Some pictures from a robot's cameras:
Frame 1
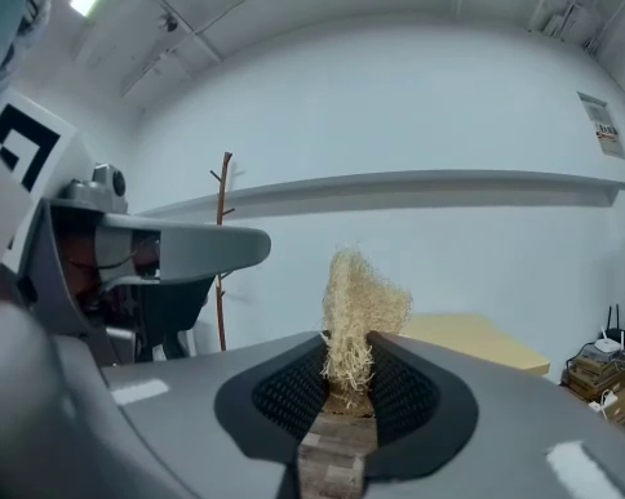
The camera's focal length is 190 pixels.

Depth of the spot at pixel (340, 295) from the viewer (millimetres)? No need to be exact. 107
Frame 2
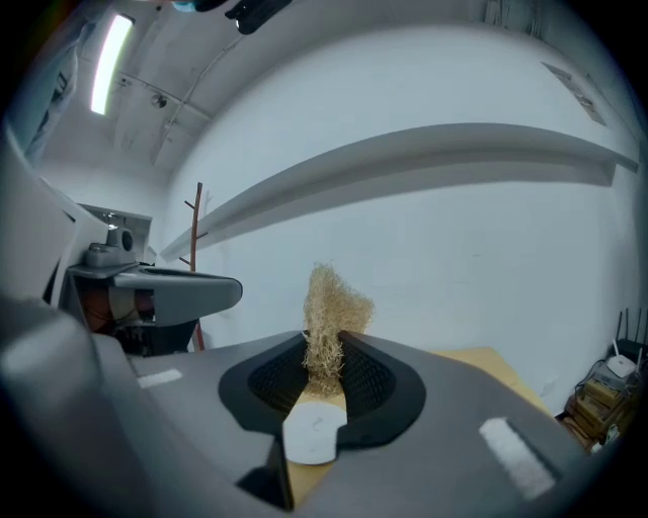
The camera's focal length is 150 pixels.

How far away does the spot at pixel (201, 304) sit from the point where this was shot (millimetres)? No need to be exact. 88
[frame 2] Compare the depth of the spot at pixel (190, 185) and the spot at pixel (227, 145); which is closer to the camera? spot at pixel (227, 145)
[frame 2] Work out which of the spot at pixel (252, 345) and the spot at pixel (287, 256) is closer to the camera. spot at pixel (252, 345)
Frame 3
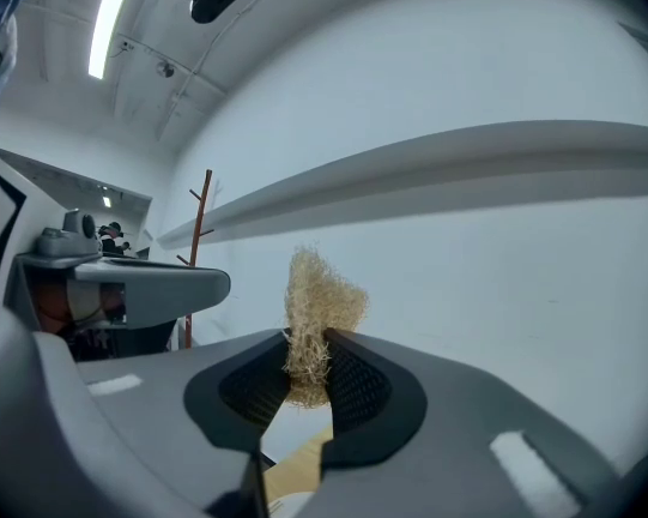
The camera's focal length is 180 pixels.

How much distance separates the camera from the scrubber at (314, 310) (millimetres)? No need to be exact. 106
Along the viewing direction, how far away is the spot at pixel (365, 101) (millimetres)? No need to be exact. 430
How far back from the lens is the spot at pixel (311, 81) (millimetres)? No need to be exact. 574
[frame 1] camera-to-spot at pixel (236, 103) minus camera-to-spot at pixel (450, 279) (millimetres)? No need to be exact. 395
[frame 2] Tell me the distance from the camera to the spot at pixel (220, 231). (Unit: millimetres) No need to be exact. 1001
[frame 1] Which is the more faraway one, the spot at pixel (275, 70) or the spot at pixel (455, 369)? spot at pixel (275, 70)
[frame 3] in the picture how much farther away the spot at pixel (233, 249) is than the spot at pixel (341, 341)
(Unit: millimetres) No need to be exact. 876
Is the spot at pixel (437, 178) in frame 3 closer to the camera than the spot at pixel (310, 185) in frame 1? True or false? True.
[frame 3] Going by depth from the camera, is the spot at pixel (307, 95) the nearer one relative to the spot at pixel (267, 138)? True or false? True.
